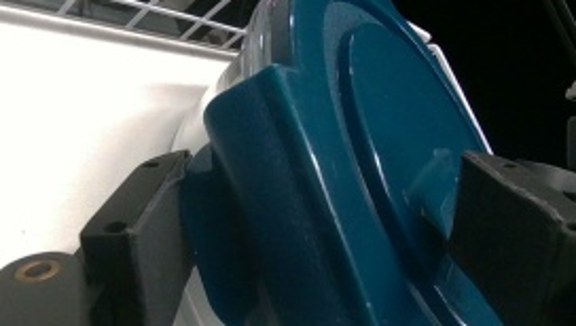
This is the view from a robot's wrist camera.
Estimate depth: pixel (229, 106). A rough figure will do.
About 96 mm from the camera.
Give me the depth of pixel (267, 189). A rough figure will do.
Maybe 93 mm.
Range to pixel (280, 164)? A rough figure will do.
Close to 92 mm.
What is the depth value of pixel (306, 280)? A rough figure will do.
Roughly 92 mm from the viewpoint.
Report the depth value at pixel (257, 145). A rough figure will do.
Close to 94 mm.
